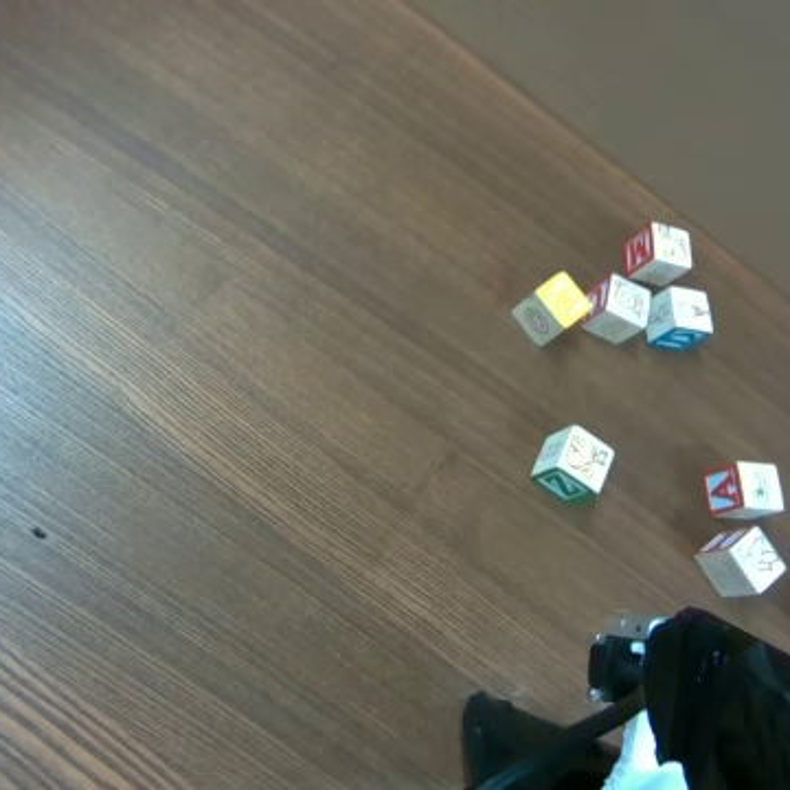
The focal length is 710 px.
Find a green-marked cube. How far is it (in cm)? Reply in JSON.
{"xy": [576, 464], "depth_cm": 40.1}
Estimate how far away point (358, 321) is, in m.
0.429
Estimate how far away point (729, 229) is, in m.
0.532
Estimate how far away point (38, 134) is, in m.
0.412
